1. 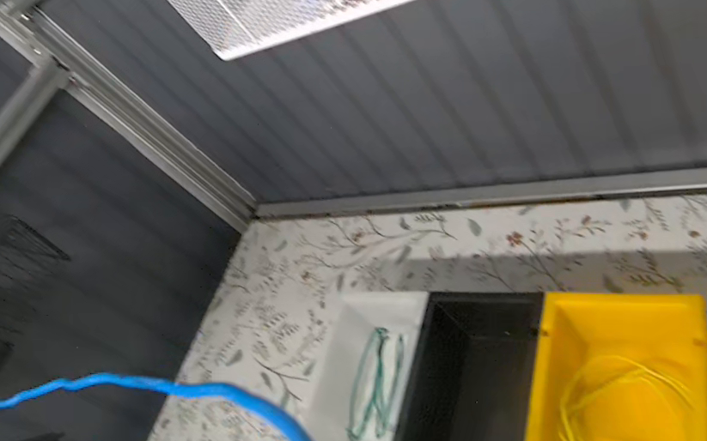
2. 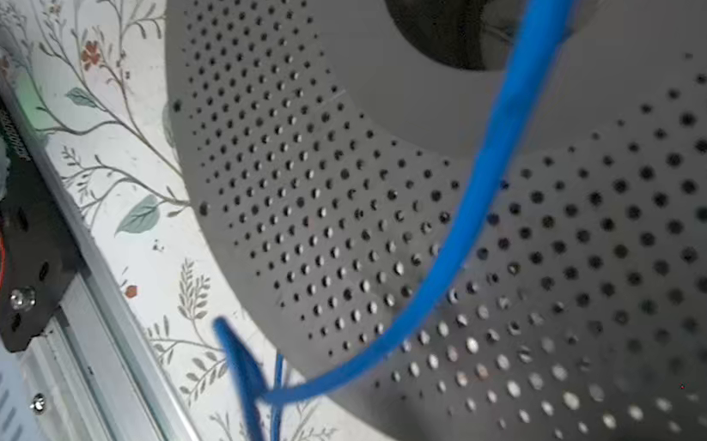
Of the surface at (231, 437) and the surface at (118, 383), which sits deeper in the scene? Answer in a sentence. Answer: The surface at (118, 383) is farther.
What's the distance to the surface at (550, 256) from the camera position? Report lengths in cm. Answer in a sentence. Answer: The depth is 10.5 cm.
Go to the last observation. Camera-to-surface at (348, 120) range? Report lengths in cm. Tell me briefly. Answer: Roughly 12.9 cm.
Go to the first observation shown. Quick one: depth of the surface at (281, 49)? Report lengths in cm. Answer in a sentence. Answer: That's 65.9 cm.
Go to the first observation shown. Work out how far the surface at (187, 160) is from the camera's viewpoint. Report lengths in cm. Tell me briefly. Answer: Maybe 94.7 cm.
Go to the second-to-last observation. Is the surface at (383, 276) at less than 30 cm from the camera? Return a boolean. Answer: false
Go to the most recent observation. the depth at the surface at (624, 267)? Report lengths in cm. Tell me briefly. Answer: Around 9.8 cm.
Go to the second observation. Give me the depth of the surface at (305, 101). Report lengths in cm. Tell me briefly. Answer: Somewhere near 13.6 cm.
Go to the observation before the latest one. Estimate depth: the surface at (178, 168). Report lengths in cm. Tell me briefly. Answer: About 94.1 cm.
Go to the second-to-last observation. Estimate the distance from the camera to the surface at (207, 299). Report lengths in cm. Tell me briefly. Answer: Approximately 100.2 cm.
